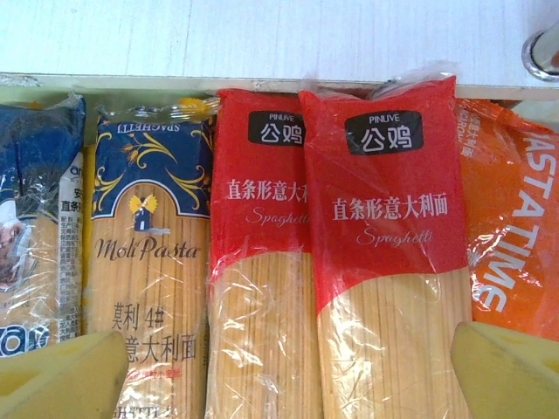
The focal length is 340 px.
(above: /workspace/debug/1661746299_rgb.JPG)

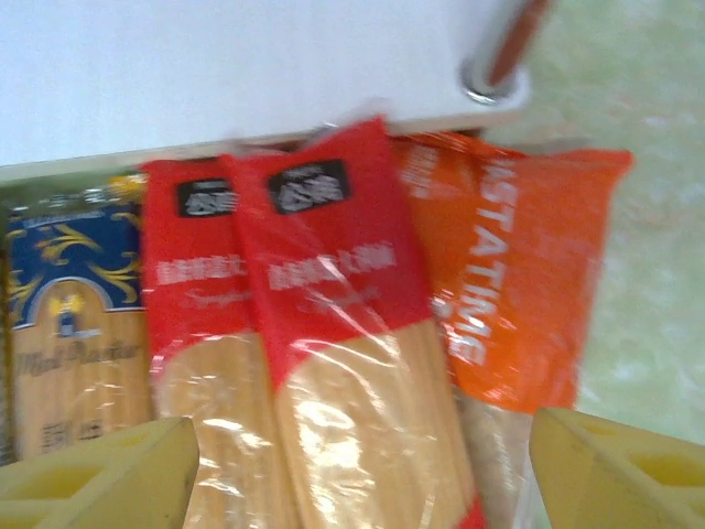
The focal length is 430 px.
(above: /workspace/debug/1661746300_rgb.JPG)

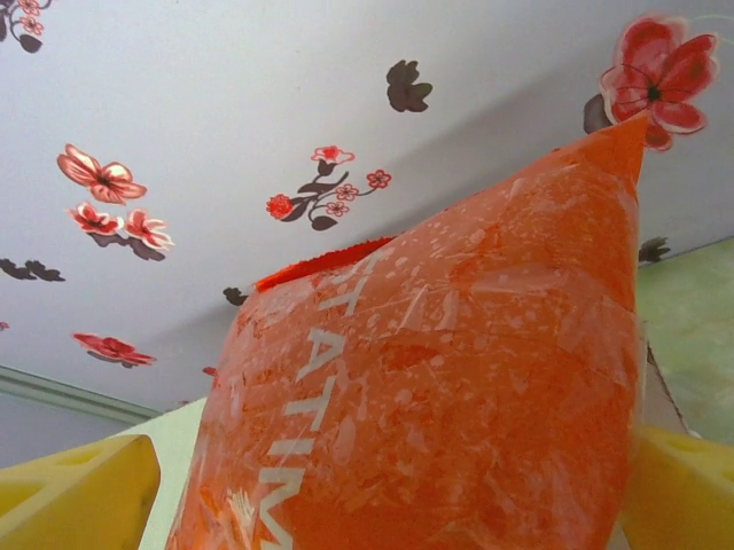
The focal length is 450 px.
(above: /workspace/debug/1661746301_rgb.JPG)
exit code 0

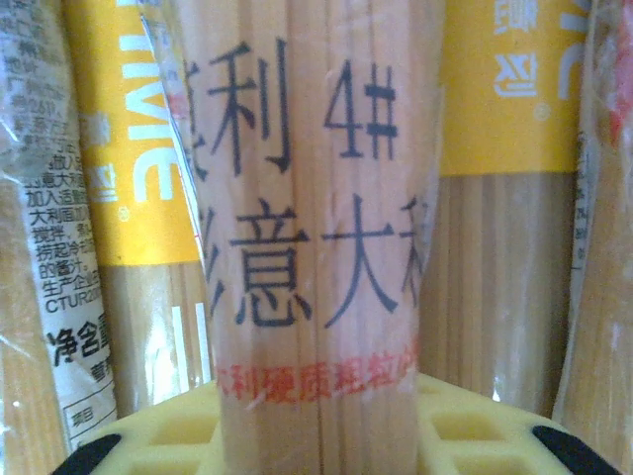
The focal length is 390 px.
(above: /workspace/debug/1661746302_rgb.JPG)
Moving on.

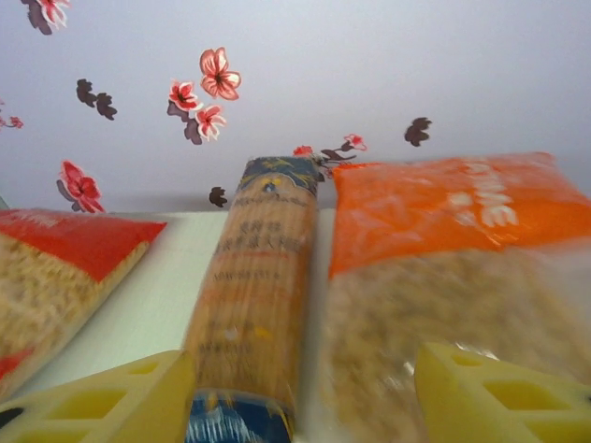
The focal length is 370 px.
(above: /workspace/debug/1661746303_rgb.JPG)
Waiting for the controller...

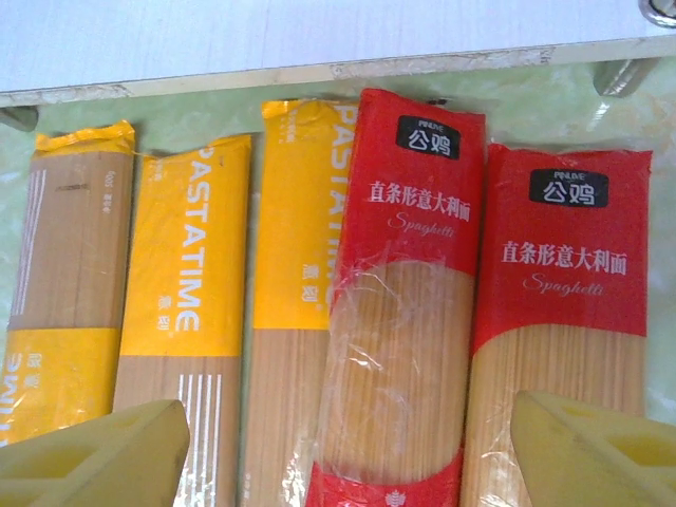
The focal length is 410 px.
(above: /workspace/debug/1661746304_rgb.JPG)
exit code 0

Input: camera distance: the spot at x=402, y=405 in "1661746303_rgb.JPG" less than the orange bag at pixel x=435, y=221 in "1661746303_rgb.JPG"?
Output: yes
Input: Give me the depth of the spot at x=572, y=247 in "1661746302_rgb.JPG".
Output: Its depth is about 8.4 cm.
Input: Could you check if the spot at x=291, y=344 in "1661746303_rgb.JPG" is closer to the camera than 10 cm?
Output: no
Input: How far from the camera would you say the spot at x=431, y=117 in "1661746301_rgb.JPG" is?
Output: Approximately 33.7 cm.
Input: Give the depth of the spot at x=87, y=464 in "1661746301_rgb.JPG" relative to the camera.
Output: 7.6 cm or so.
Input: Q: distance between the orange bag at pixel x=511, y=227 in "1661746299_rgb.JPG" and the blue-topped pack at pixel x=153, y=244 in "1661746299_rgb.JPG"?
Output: Somewhere around 20.4 cm.
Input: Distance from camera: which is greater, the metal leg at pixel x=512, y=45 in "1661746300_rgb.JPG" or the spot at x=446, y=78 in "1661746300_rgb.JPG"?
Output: I think the spot at x=446, y=78 in "1661746300_rgb.JPG".
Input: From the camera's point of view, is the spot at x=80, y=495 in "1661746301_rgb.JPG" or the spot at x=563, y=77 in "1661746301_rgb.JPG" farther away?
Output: That would be the spot at x=563, y=77 in "1661746301_rgb.JPG".
